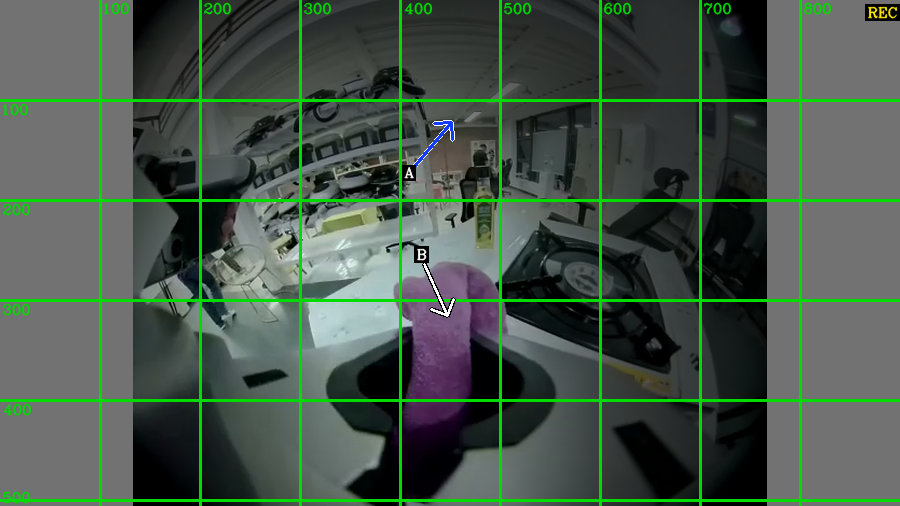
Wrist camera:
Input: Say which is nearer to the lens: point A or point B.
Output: point B
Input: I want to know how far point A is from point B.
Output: 21.2ft
